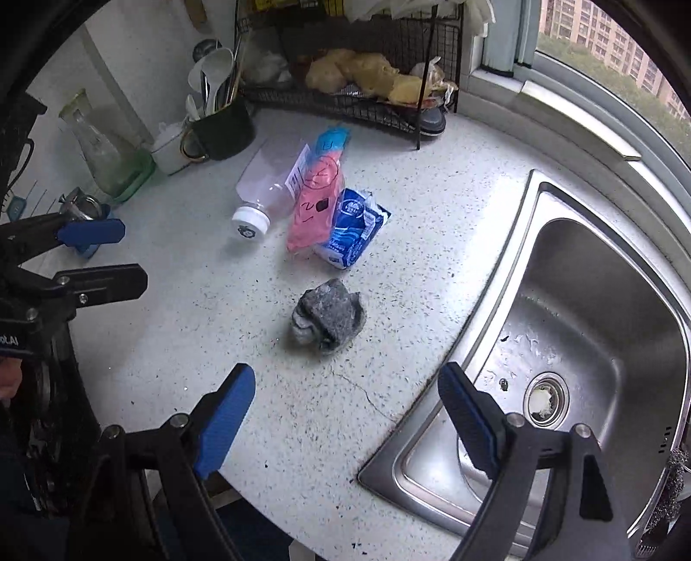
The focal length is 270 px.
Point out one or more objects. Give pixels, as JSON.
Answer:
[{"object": "steel sink", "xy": [604, 302]}]

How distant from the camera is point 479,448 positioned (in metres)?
0.071

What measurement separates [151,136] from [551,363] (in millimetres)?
859

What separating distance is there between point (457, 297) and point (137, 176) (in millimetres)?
605

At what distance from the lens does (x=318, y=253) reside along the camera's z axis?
0.243m

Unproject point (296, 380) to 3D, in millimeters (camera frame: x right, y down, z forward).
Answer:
(-43, 72, 211)

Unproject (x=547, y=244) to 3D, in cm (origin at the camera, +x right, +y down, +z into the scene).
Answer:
(28.6, -7.1, 29.2)

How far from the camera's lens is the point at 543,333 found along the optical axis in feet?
1.238

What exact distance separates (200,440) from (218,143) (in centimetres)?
41.4

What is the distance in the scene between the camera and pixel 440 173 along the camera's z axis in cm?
28.5

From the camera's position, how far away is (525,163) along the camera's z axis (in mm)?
282

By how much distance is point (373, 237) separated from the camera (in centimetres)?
25.1

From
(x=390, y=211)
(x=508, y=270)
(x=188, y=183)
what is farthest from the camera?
(x=188, y=183)

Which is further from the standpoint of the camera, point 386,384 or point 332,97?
point 332,97

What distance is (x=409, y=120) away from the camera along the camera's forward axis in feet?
0.916

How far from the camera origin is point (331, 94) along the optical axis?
0.293 meters

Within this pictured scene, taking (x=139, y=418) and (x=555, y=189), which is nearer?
(x=139, y=418)

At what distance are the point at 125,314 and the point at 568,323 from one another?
2.397 ft
